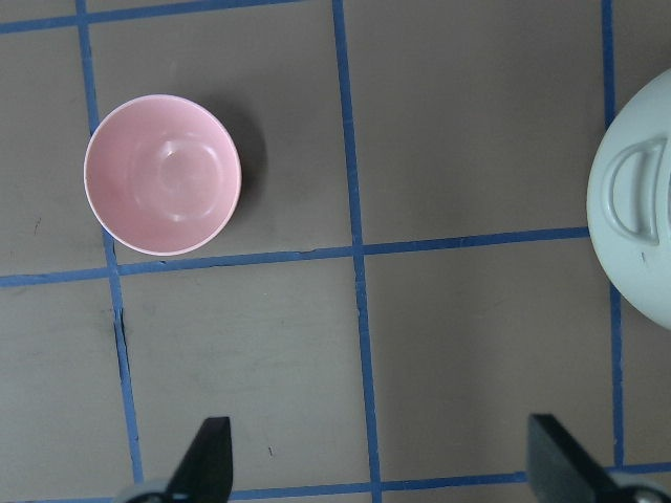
**Calculate the distance from the surface at [471, 189] to the surface at [604, 267].**
Around 13.4 centimetres

**Depth of the surface at [471, 189] from the viewer?**
Around 45.7 centimetres

**How much distance separates the camera from the surface at [334, 61]?**
Around 45.1 centimetres

**Could you estimate how far the surface at [50, 405] is from the camera?**
Around 49.4 centimetres

**Say the depth of the surface at [604, 267].**
Around 42.5 centimetres

**What depth does the camera see the surface at [412, 144] at?**
Around 45.5 centimetres

**Depth to the surface at [25, 184], please.**
Around 47.4 centimetres

**How far is the surface at [617, 402] from me, looking through this camera?**
Around 46.9 centimetres

